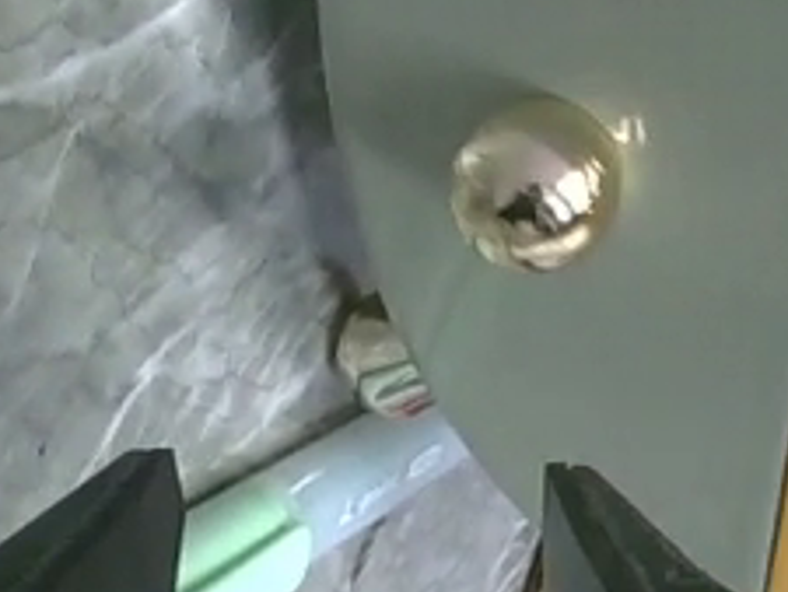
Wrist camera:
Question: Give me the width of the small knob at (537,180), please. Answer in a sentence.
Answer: The small knob at (537,180) measures 2.0 cm across.

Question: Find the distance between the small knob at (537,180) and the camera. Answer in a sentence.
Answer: The small knob at (537,180) lies at roughly 17.5 cm from the camera.

